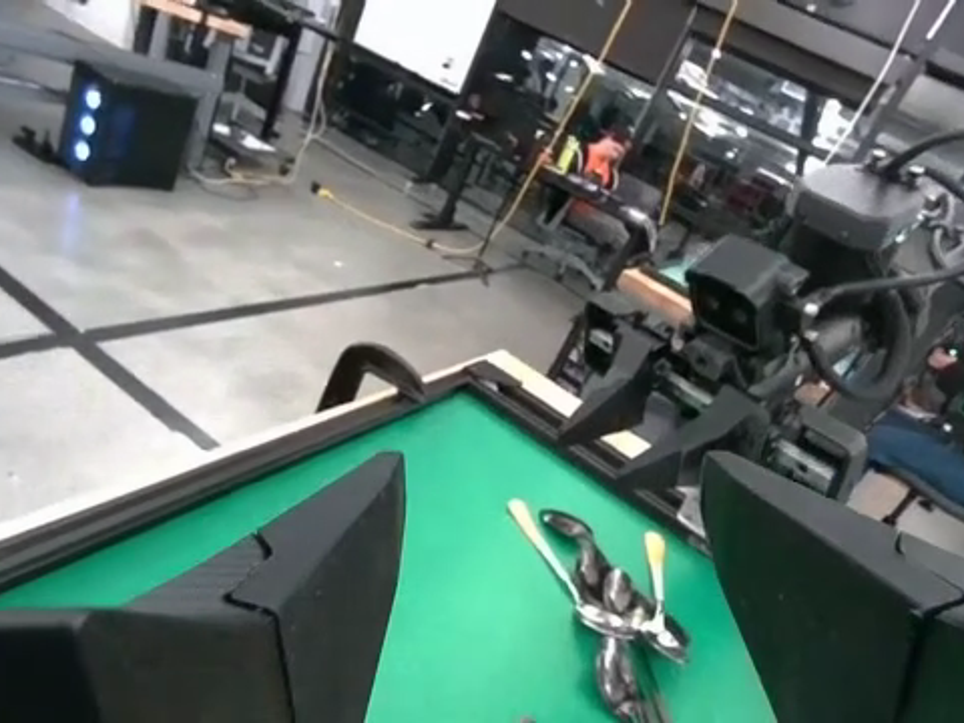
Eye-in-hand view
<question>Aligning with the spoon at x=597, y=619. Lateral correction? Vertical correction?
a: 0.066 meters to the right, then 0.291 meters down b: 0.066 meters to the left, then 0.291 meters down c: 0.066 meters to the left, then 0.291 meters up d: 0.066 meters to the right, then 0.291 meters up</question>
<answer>a</answer>
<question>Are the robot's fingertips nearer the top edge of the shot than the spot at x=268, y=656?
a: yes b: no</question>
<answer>a</answer>
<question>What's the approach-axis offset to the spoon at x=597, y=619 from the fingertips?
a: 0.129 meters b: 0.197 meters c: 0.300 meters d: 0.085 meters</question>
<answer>c</answer>
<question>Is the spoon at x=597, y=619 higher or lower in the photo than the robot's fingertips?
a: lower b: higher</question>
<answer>a</answer>
